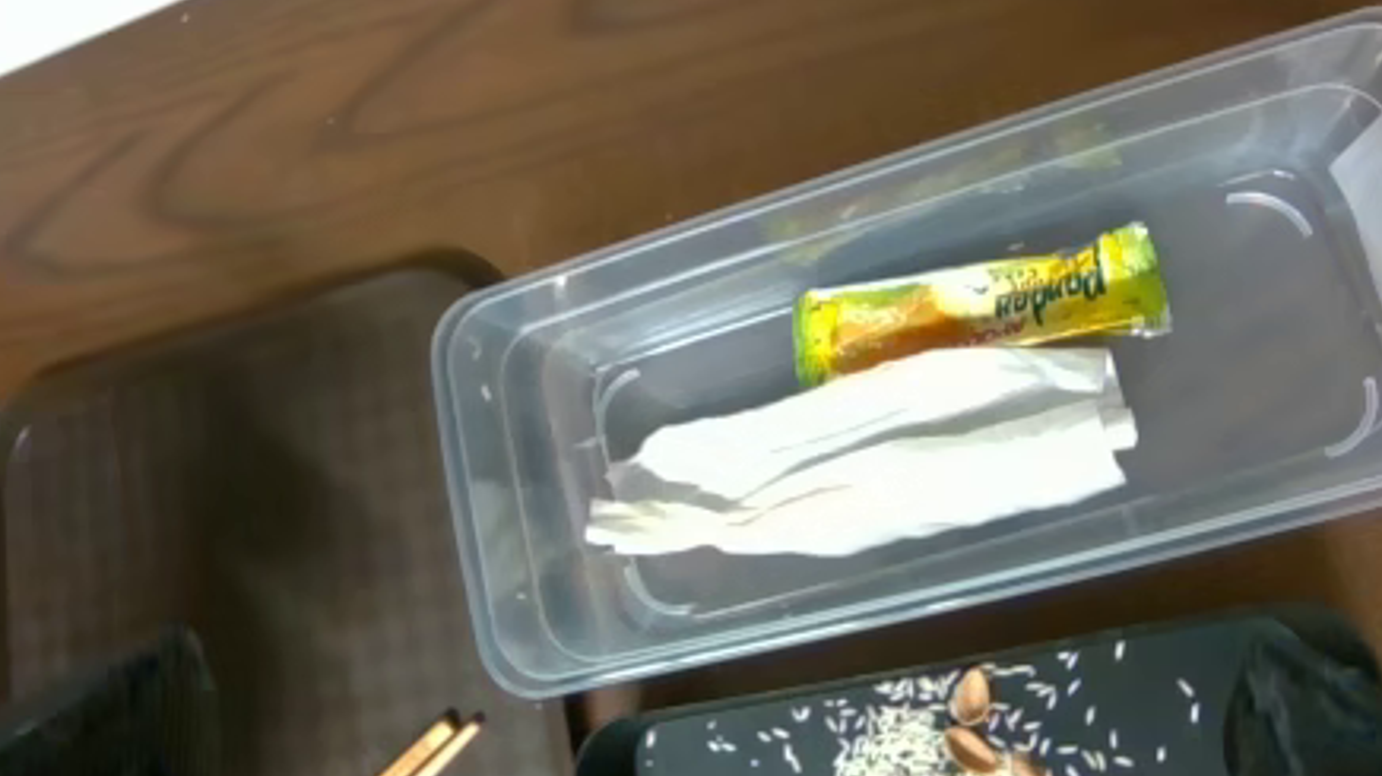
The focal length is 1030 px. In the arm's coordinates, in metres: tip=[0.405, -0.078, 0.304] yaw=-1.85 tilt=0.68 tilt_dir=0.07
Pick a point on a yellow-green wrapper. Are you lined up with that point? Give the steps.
Yellow-green wrapper: pixel (1085, 289)
Spot straight below the gripper: (926, 597)
Error right in the picture ~ 0.061 m
Error up in the picture ~ 0.108 m
Picture right, in the arm's axes = (cos(yaw), sin(yaw)) = (cos(-1.85), sin(-1.85)) = (-0.276, -0.961)
Picture up, in the arm's axes = (-sin(yaw), cos(yaw)) = (0.961, -0.276)
Move = error right * picture right + error up * picture up = 0.061 * (-0.276, -0.961) + 0.108 * (0.961, -0.276) = (0.087, -0.088) m
New position = tip + move = (0.405, -0.078) + (0.087, -0.088) = (0.492, -0.166) m
Length of the move = sqrt(0.087**2 + (-0.088)**2) = 0.124 m
Lined up (within 0.02 m)? 0.124 >= 0.02, so no
